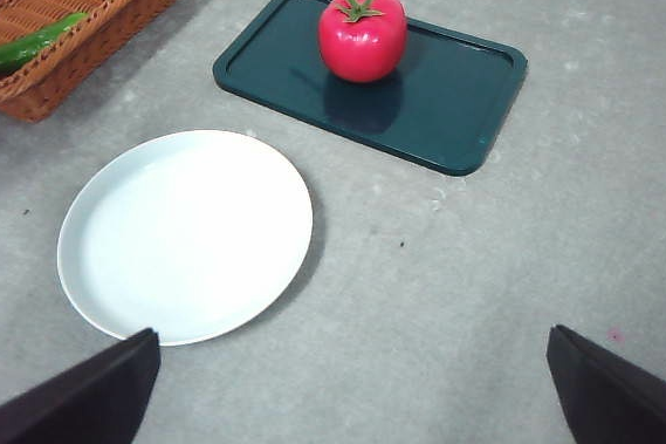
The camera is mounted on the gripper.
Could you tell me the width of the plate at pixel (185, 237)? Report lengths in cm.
18.3
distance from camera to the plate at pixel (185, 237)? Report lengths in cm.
40.2
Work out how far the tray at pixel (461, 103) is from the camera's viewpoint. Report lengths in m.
0.474
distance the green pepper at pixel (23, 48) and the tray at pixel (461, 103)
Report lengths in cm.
38.9
